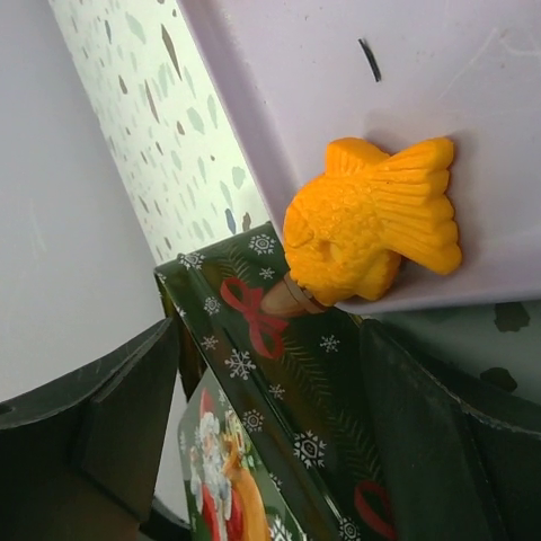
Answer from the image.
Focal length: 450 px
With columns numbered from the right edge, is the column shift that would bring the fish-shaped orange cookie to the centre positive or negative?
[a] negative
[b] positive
b
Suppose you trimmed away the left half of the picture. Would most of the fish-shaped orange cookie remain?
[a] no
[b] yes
b
